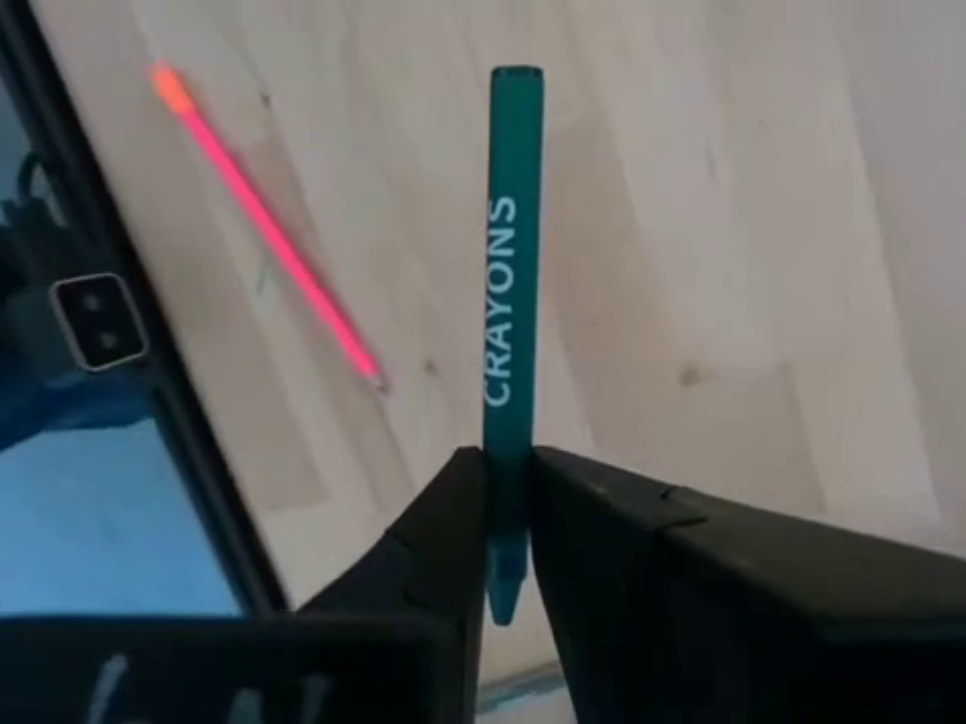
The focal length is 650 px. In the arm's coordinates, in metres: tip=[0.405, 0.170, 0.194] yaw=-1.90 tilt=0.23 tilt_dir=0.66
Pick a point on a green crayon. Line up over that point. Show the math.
Green crayon: pixel (504, 302)
Spot straight below the gripper: (520, 467)
Error right in the picture ≈ -0.002 m
Error up in the picture ≈ 0.029 m
Picture right, in the arm's axes = (cos(yaw), sin(yaw)) = (cos(-1.90), sin(-1.90)) = (-0.323, -0.946)
Picture up, in the arm's axes = (-sin(yaw), cos(yaw)) = (0.946, -0.323)
Move = error right × picture right + error up × picture up = -0.002 × (-0.323, -0.946) + 0.029 × (0.946, -0.323) = (0.028, -0.007) m
New position = tip + move = (0.405, 0.170) + (0.028, -0.007) = (0.433, 0.163) m
Distance to move = √(0.028² + (-0.007)²) = 0.029 m
Lined up before moving (within 0.02 m)? 0.029 ≥ 0.02, so no
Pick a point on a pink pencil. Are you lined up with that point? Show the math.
Pink pencil: pixel (266, 222)
Spot straight below the gripper: (520, 467)
Error right in the picture ≈ -0.144 m
Error up in the picture ≈ 0.034 m
Picture right, in the arm's axes = (cos(yaw), sin(yaw)) = (cos(-1.90), sin(-1.90)) = (-0.323, -0.946)
Picture up, in the arm's axes = (-sin(yaw), cos(yaw)) = (0.946, -0.323)
Move = error right × picture right + error up × picture up = -0.144 × (-0.323, -0.946) + 0.034 × (0.946, -0.323) = (0.079, 0.125) m
New position = tip + move = (0.405, 0.170) + (0.079, 0.125) = (0.484, 0.295) m
Distance to move = √(0.079² + 0.125²) = 0.148 m
Lined up (within 0.02 m)? 0.148 ≥ 0.02, so no
